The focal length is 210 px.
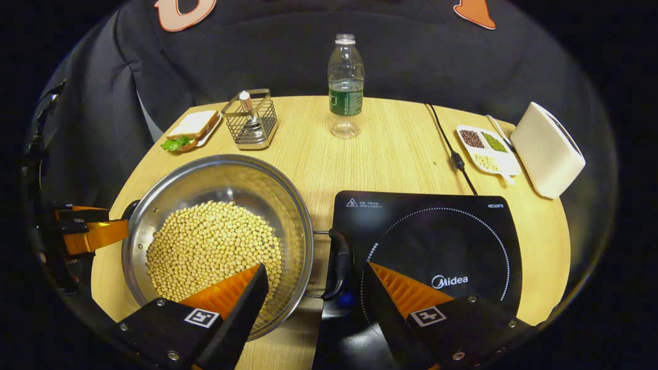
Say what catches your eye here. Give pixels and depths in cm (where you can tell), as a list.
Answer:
- flat black induction cooktop [443, 246]: 19.5 cm
- wire metal basket [250, 119]
- white boxy appliance [546, 150]
- clear plastic water bottle [345, 88]

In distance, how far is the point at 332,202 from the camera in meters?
0.289

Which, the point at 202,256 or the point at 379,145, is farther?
the point at 379,145

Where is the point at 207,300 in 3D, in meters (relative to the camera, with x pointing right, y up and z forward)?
(-0.066, -0.074, 0.077)

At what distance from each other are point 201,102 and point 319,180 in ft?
1.691

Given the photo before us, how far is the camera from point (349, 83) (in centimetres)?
27.2

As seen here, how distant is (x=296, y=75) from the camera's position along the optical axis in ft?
1.359

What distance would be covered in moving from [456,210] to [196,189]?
14.49 inches

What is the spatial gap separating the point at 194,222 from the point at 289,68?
0.424 metres

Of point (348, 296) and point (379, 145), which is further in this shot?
point (379, 145)

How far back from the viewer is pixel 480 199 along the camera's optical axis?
0.780ft

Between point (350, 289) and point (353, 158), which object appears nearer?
point (350, 289)

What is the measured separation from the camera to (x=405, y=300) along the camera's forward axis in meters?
0.087

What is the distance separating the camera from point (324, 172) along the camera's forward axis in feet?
1.072

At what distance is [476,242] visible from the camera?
0.193 metres

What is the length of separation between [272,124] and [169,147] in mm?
259

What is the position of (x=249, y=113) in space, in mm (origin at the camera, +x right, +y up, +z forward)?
(-132, 137, 296)

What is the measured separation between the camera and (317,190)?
304 mm
